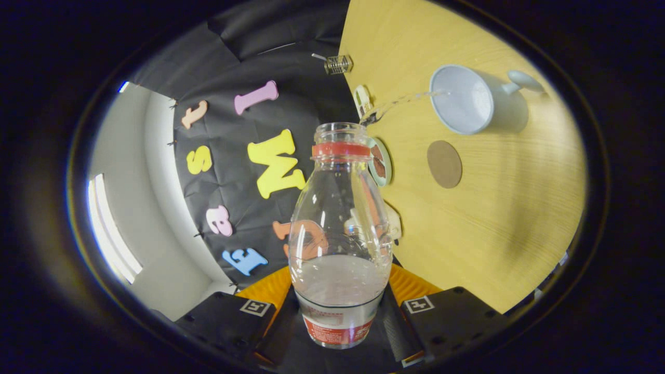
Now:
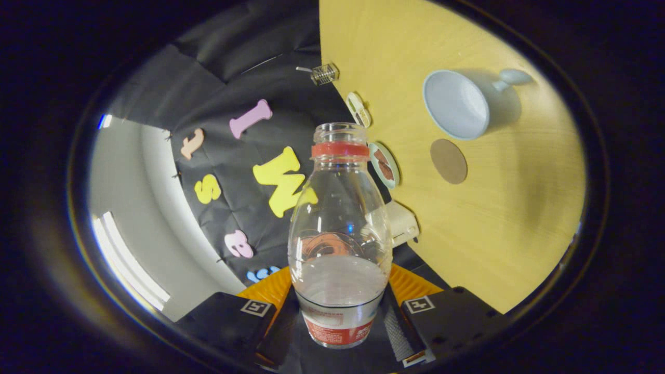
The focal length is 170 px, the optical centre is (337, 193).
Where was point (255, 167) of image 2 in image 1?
[251, 145]
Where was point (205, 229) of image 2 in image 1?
[189, 201]
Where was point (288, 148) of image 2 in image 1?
[286, 131]
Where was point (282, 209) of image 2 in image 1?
[270, 190]
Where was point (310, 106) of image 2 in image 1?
[318, 93]
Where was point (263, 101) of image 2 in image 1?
[272, 82]
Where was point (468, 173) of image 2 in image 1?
[462, 179]
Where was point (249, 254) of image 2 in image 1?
[228, 232]
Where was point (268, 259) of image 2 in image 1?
[247, 240]
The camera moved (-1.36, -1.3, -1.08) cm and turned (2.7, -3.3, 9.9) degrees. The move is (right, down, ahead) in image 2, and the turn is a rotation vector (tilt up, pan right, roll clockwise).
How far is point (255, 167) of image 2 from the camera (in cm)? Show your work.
In image 1: (251, 145)
Lens distortion: too large to triangulate
Depth ≈ 86.2 cm
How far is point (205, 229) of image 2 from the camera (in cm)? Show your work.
In image 1: (189, 201)
Lens distortion: too large to triangulate
Depth ≈ 101.2 cm
